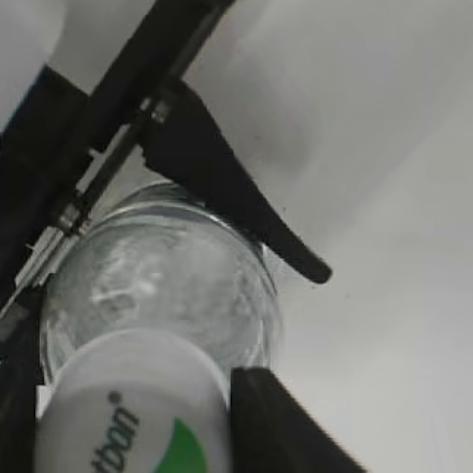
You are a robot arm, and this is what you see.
Q: If the image is revealed gradually from the bottom up, which of the white cap seen at (x=134, y=429) or the bottle seen at (x=160, y=304) appears last?
A: The bottle
Q: Which of the white cap seen at (x=134, y=429) or the bottle seen at (x=160, y=304) would a ball rolled straight from the camera at constant speed hit first, if aimed at each in turn?
A: The white cap
Q: Would `dist(the bottle seen at (x=160, y=304)) < dist(the white cap seen at (x=134, y=429))` evaluate to true, with dist measured from the camera?
A: No
Q: Turn the image a quarter turn counterclockwise. Which of the white cap seen at (x=134, y=429) or the bottle seen at (x=160, y=304) would then be further right?
A: The white cap
